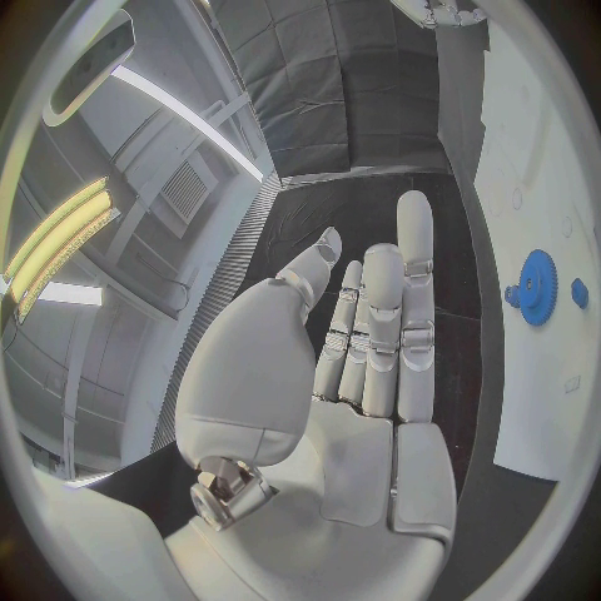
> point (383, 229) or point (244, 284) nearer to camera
Of point (383, 229) and point (244, 284), nearest the camera position is point (383, 229).
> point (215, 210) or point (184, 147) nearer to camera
Of point (215, 210) and point (184, 147), nearest the camera position is point (184, 147).
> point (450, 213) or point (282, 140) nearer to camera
Of point (450, 213) and point (282, 140), nearest the camera position is point (450, 213).
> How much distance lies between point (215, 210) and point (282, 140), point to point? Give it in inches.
The segment joining point (215, 210) and point (282, 140) has a length of 49.8 inches.
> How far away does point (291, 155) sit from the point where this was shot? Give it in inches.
Point (291, 155) lies at roughly 41.0 inches from the camera.
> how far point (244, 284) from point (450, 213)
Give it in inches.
The distance from point (244, 284) to point (450, 213) is 52.8 inches.
